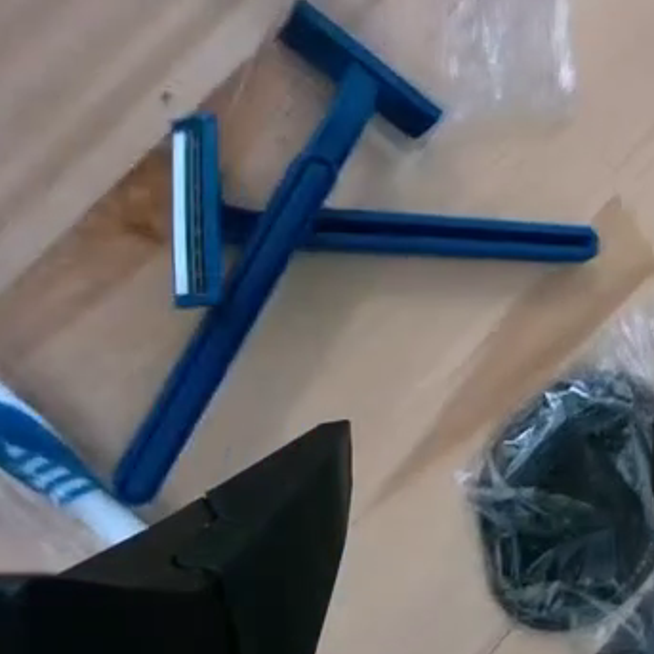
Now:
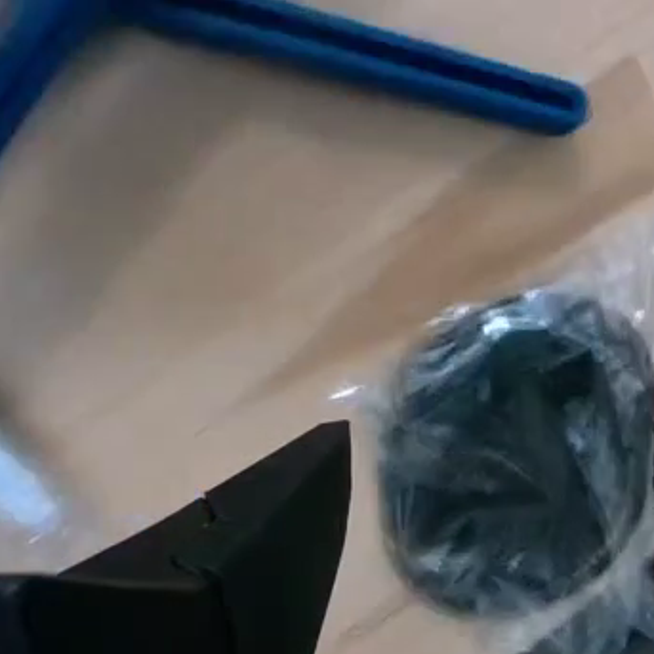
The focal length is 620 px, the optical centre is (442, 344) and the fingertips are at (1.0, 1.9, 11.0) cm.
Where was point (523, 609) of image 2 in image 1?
[602, 612]
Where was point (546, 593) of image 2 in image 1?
[617, 597]
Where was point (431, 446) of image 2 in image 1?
[523, 503]
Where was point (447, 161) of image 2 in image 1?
[506, 292]
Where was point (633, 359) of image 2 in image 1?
[650, 406]
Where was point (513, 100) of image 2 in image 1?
[549, 248]
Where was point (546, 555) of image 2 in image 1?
[613, 566]
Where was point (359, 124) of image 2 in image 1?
[444, 281]
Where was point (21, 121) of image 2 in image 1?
[246, 333]
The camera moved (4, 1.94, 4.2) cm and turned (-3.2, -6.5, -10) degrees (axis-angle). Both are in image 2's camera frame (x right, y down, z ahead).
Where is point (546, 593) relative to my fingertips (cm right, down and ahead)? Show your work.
Same point in image 1: (617, 597)
Lens distortion: small
With the camera's turn undone = (617, 597) rotated by (3.2, 6.5, 10) degrees = (645, 598)
Parallax in x = 645 − 546 = 99 px
Pixels from centre = 645 − 442 = 203 px
Depth = (focal length × move right − pixels from centre × move ahead) ÷ parallax = (620 × 4 − 203 × 4.2) ÷ 99 = (2480 − 852.6) ÷ 99 = 1627.4 ÷ 99 = 16.4 cm
Right of the camera = (x − centre x) × depth ÷ focal length = (546 − 442) × 16.4 ÷ 620 = 2.8 cm
Down from the camera = (y − centre y) × depth ÷ focal length = (593 − 344) × 16.4 ÷ 620 = 6.6 cm
Offset = (right, down, depth) − fingertips = (2.8, 6.6, 16.4) − (1.0, 1.9, 11.0) = (1.8, 4.7, 5.4) cm
Would the fingertips close on that exact spot? no
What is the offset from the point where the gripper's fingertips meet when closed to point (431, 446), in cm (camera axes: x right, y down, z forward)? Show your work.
Same point in image 1: (523, 503)
Lens distortion: small
With the camera's turn undone = (523, 503) rotated by (3.2, 6.5, 10) degrees = (568, 487)
Parallax in x = 568 − 431 = 137 px
Pixels from centre = 568 − 442 = 126 px
Depth = (focal length × move right − pixels from centre × move ahead) ÷ parallax = (620 × 4 − 126 × 4.2) ÷ 137 = (2480 − 529.2) ÷ 137 = 1950.8 ÷ 137 = 14.2 cm
Right of the camera = (x − centre x) × depth ÷ focal length = (431 − 442) × 14.2 ÷ 620 = -0.3 cm
Down from the camera = (y − centre y) × depth ÷ focal length = (446 − 344) × 14.2 ÷ 620 = 2.3 cm
Offset = (right, down, depth) − fingertips = (-0.3, 2.3, 14.2) − (1.0, 1.9, 11.0) = (-1.3, 0.4, 3.2) cm
Would the fingertips close on that exact spot? no
